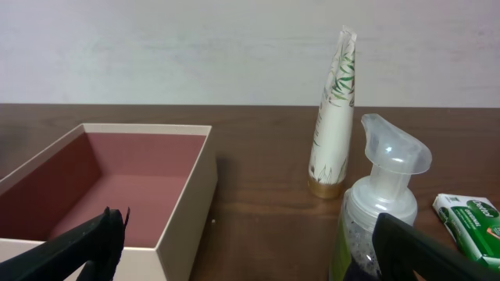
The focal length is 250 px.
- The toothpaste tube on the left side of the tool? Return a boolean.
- false
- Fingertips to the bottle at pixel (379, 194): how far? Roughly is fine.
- roughly 107 millimeters
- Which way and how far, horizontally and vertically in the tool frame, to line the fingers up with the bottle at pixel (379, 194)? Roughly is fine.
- right 84 millimeters / down 28 millimeters
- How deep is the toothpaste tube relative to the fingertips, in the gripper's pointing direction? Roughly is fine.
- roughly 145 millimeters
